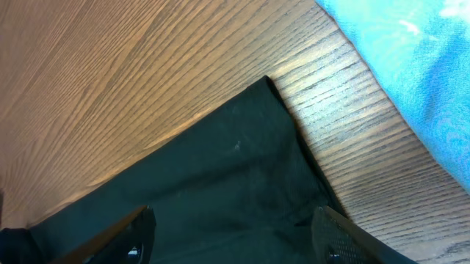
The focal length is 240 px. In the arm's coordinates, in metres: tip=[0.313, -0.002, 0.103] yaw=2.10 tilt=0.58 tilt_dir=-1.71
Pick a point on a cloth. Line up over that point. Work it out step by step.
Cloth: pixel (408, 35)
Spot straight below the gripper: (293, 165)
Error right in the image ~ 0.067 m
Error up in the image ~ 0.087 m
Image right, in the arm's axes = (cos(yaw), sin(yaw)) = (cos(2.10), sin(2.10)) = (-0.505, 0.863)
Image up, in the arm's axes = (-sin(yaw), cos(yaw)) = (-0.863, -0.505)
Move = error right * image right + error up * image up = 0.067 * (-0.505, 0.863) + 0.087 * (-0.863, -0.505) = (-0.109, 0.014) m
Goal = tip + move = (0.313, -0.002) + (-0.109, 0.014) = (0.204, 0.012) m
Length of the move = sqrt((-0.109)**2 + 0.014**2) = 0.110 m
Lined up to begin with (within 0.02 m)? 0.110 >= 0.02, so no
